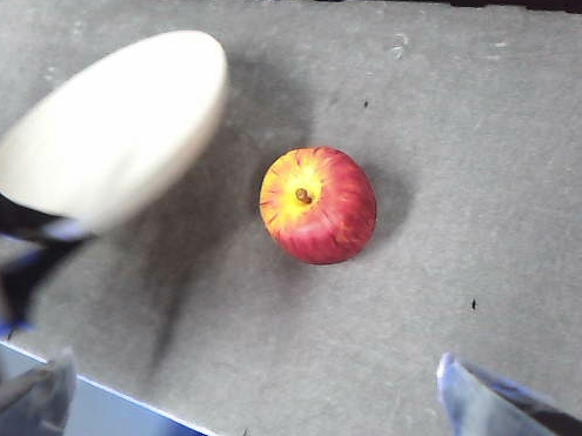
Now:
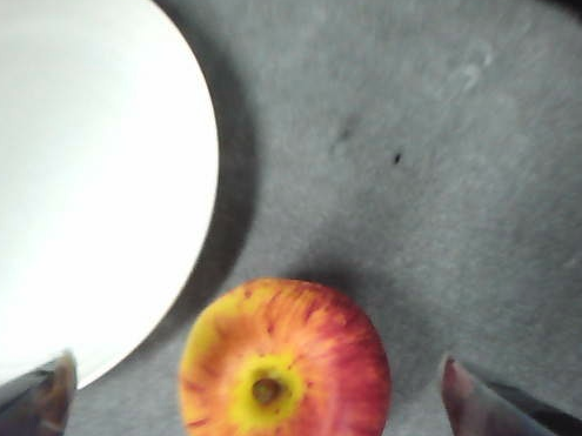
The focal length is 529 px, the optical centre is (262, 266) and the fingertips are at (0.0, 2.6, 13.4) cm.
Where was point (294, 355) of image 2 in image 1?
[312, 170]
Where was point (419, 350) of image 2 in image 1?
[398, 196]
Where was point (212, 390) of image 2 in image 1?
[276, 200]
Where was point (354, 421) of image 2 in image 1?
[346, 188]
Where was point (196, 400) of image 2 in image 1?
[269, 208]
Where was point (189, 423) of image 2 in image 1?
[268, 221]
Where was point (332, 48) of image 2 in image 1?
[317, 60]
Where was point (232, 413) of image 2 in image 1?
[287, 208]
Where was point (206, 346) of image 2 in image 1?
[269, 181]
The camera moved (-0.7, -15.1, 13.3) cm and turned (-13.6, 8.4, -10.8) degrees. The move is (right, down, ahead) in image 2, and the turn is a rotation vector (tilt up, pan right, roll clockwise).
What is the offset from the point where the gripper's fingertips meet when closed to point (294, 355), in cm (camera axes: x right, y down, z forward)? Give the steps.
Match in image 1: (312, 170)
Lens distortion: small
With the camera's turn undone = (312, 170) rotated by (13.6, -8.4, 10.8) degrees = (266, 38)
Disparity in y = 38 - 355 = -317 px
Pixels from centre = 38 - 266 = -228 px
Depth = (focal length * move down - pixels from centre * move ahead) / disparity = (529 * (-15.1) - (-228) * 13.3) / (-317) = (-7987.9 - (-3032.4)) / (-317) = -4955.5 / (-317) = 15.6 cm
Right of the camera = (x - centre x) * depth / focal length = (294 - 262) * 15.6 / 529 = 0.9 cm
Down from the camera = (y - centre y) * depth / focal length = (355 - 266) * 15.6 / 529 = 2.6 cm
From the fingertips = (right, down, depth) - fingertips = (0.9, 2.6, 15.6) - (0.0, 2.6, 13.4) = (0.9, 0.0, 2.2) cm
Between the fingers? no
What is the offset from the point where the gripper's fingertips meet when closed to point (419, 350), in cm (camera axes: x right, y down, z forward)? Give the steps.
Match in image 1: (398, 196)
Lens distortion: small
With the camera's turn undone = (398, 196) rotated by (13.6, -8.4, 10.8) degrees = (346, 87)
Disparity in y = 87 - 350 = -263 px
Pixels from centre = 87 - 266 = -179 px
Depth = (focal length * move down - pixels from centre * move ahead) / disparity = (529 * (-15.1) - (-179) * 13.3) / (-263) = (-7987.9 - (-2380.7)) / (-263) = -5607.2 / (-263) = 21.3 cm
Right of the camera = (x - centre x) * depth / focal length = (419 - 262) * 21.3 / 529 = 6.3 cm
Down from the camera = (y - centre y) * depth / focal length = (350 - 266) * 21.3 / 529 = 3.4 cm
From the fingertips = (right, down, depth) - fingertips = (6.3, 3.4, 21.3) - (0.0, 2.6, 13.4) = (6.3, 0.8, 7.9) cm
Between the fingers? no
